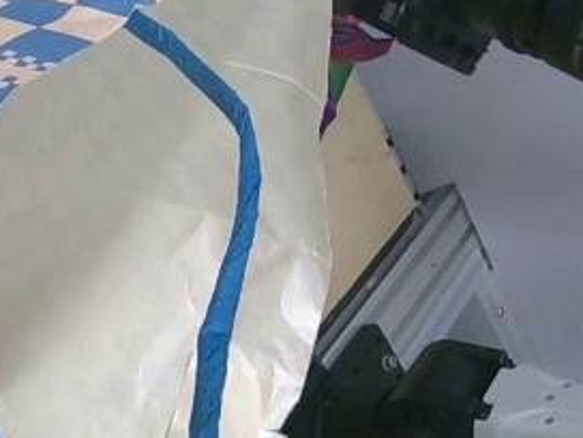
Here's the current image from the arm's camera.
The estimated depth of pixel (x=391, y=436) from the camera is 0.55m.
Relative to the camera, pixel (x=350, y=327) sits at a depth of 0.69m.
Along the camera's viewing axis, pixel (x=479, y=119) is 0.77m out.
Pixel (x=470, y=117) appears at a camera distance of 0.78m.
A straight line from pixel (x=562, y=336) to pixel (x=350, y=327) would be 0.28m long.
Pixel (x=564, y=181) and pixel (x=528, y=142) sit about 0.05m from each other.
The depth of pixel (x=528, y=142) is 0.76m.
